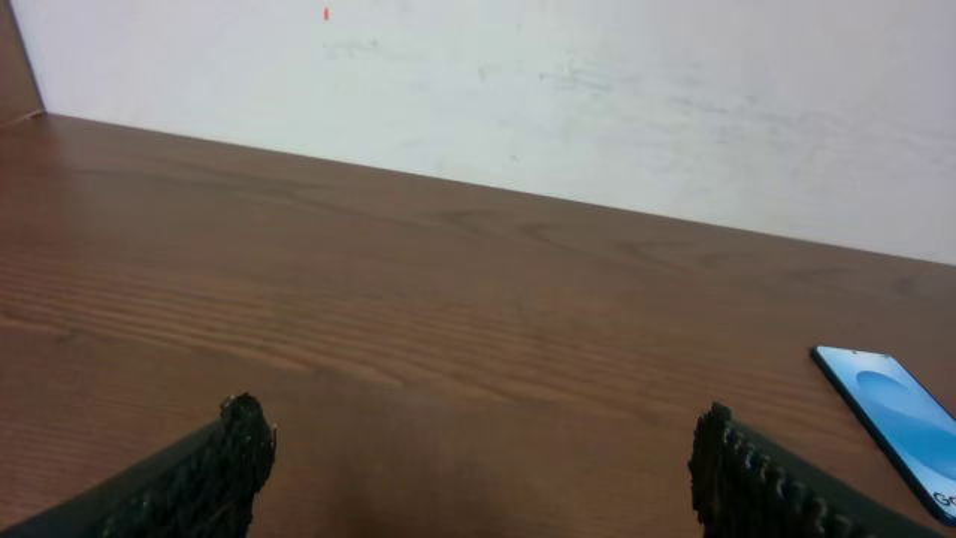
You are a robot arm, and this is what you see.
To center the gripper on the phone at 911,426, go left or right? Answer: Right
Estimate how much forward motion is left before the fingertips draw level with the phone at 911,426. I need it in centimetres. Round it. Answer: 19 centimetres
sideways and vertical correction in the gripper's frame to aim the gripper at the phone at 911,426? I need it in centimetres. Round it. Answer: Right: 31 centimetres / down: 18 centimetres
